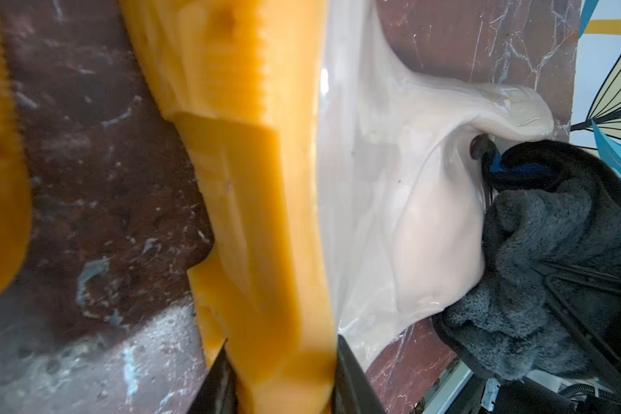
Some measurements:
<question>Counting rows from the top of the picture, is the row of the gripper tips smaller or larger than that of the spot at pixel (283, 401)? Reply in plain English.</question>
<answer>The row number is smaller for the gripper tips.</answer>
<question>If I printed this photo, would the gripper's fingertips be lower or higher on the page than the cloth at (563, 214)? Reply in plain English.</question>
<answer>In the photo, the gripper's fingertips appear lower than the cloth at (563, 214).</answer>
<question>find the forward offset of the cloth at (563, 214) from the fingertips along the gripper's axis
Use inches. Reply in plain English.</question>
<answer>The cloth at (563, 214) lies ahead of the gripper tips, along the gripper axis, by 3.7 inches.</answer>
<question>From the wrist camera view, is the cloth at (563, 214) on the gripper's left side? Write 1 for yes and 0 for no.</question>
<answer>0</answer>
